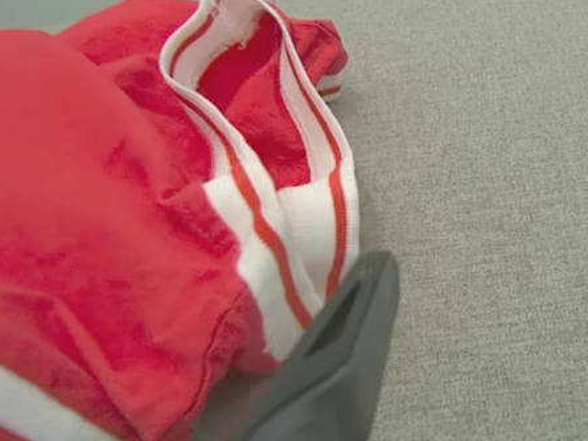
Compared with the spot at pixel x=431, y=81, is the spot at pixel x=127, y=391 farther from the camera?

no

Compared with the spot at pixel x=509, y=151, is the spot at pixel x=102, y=396 farther from the camera?

no

Kindly provide the distance between the spot at pixel x=365, y=101 and the spot at pixel x=407, y=136. Reply in plain English.

roughly 0.037 m

Could you tell me how far apart the spot at pixel x=102, y=396 and the spot at pixel x=431, y=81 really are? Reply in plain English.

I'd say 0.203 m.

Find the depth of the spot at pixel x=572, y=70. Reply in plain English.

0.279 m from the camera.

